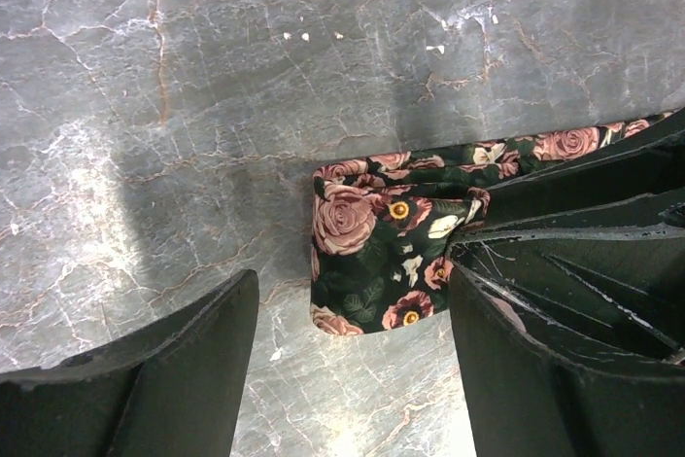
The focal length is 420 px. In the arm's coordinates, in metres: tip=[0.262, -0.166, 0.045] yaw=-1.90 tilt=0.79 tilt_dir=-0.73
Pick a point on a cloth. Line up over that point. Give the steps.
Cloth: at (394, 198)
Where the gripper would land: (351, 277)
Error right in the picture: about 0.011 m
Error up in the picture: about 0.028 m
Picture right, in the arm's axes = (cos(yaw), sin(yaw)) = (cos(-1.90), sin(-1.90)) = (-0.323, -0.946)
Picture up, in the arm's axes = (-sin(yaw), cos(yaw)) = (0.946, -0.323)
Move = error right * picture right + error up * picture up = 0.011 * (-0.323, -0.946) + 0.028 * (0.946, -0.323) = (0.023, -0.019) m
Target = tip + move = (0.262, -0.166) + (0.023, -0.019) = (0.285, -0.185) m
Distance to move = sqrt(0.023^2 + (-0.019)^2) = 0.030 m
Already lined up (within 0.02 m)? 0.030 >= 0.02, so no
